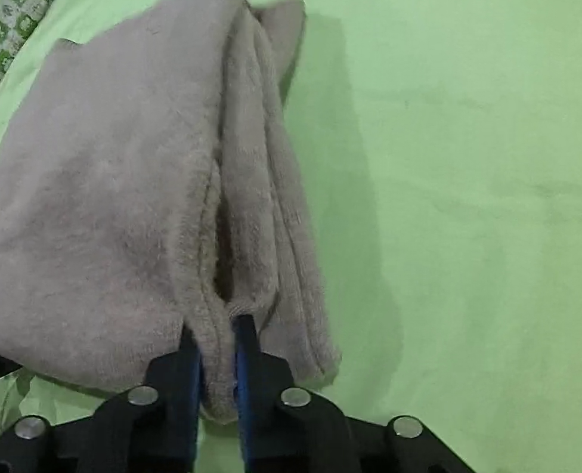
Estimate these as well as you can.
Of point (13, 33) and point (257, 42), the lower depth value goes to point (257, 42).
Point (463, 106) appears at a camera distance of 16.9 centimetres.
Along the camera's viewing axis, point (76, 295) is 12.6 centimetres out.
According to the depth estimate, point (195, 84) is 13.8 centimetres from the camera.
